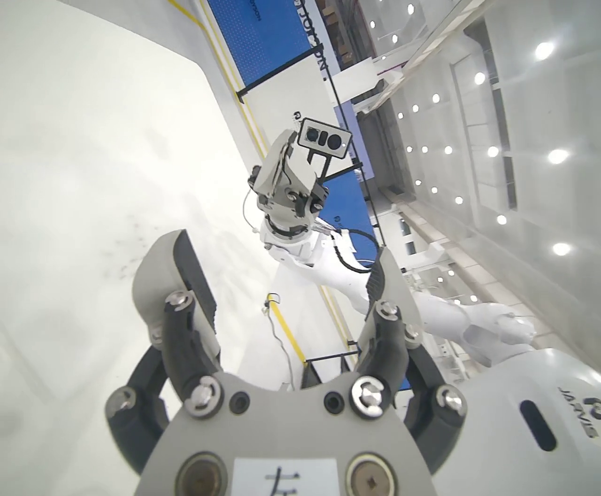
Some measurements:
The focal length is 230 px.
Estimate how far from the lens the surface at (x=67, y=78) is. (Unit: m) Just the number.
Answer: 0.229
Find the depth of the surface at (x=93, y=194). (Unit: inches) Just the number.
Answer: 9.1
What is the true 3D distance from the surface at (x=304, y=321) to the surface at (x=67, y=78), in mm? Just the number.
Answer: 2732
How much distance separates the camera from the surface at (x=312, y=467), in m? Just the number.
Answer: 0.046
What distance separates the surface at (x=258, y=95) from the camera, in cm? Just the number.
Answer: 266.6
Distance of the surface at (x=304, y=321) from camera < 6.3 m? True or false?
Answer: true
